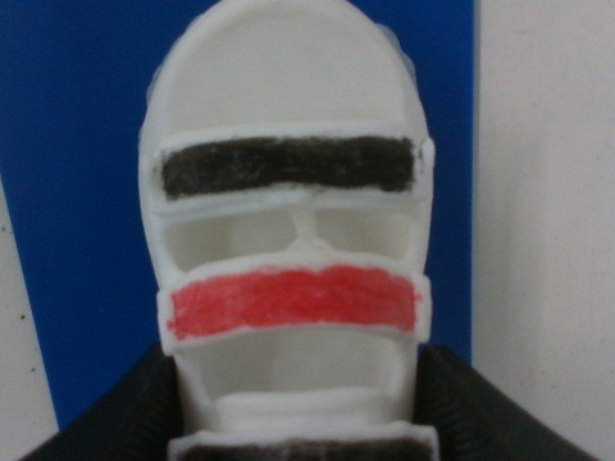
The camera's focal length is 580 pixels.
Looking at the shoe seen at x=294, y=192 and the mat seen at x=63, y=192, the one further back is the mat.
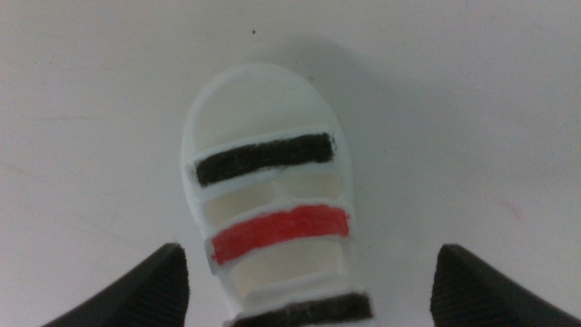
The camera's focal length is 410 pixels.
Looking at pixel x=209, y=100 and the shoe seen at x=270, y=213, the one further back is pixel x=209, y=100.
